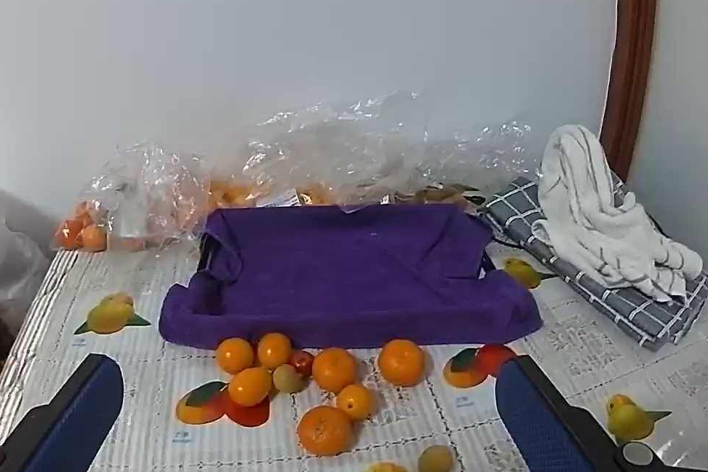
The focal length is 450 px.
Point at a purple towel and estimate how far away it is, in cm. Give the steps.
Location: (360, 278)
Endpoints: (190, 280), (505, 273)
Span in the image = √((505 − 190)² + (280 − 273)²) = 315 px
Actual span ≈ 34.0 cm
Distance = focal length × actual span / span in the image = 450 × 34.0 / 315 = 48.6 cm
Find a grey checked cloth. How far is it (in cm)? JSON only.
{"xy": [651, 321], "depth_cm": 38.7}
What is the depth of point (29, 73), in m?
0.544
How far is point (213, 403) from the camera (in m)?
0.367
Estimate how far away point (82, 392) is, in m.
0.086
